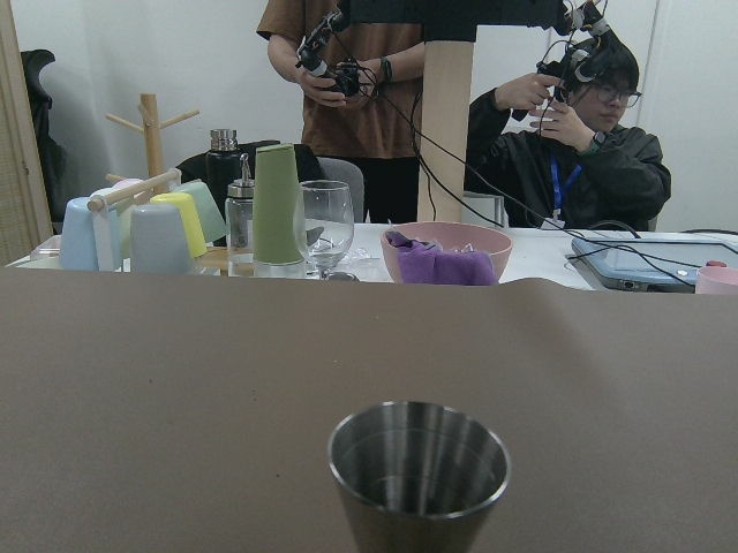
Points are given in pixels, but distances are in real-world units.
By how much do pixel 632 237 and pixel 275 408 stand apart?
3.293ft

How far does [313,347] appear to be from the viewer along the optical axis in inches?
17.45

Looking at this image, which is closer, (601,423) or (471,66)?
(601,423)

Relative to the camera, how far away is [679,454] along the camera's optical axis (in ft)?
1.060

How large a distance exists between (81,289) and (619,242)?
930 mm

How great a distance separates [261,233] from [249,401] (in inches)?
14.17

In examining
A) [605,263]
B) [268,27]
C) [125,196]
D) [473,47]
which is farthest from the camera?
[268,27]

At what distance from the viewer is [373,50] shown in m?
1.447

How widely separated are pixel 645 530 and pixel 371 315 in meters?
0.292

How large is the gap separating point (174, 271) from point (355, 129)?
953 millimetres

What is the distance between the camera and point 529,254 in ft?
3.505

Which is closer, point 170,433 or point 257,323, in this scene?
point 170,433

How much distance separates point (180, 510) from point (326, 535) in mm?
77

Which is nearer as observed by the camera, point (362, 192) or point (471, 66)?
point (471, 66)

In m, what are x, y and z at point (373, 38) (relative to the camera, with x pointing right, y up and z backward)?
(0.009, 0.647, -1.438)

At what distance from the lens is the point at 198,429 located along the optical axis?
0.337m

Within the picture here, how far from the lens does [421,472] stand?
162 millimetres

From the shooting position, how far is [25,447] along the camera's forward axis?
317mm

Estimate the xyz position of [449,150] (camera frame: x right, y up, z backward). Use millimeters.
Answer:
(167, 272, -1127)

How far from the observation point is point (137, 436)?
32.9 centimetres

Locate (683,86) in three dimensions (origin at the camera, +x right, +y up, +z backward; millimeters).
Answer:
(1349, 830, -2297)

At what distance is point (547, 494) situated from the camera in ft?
0.947

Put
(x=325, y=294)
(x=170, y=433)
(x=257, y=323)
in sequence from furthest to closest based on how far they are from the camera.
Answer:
(x=325, y=294) > (x=257, y=323) > (x=170, y=433)
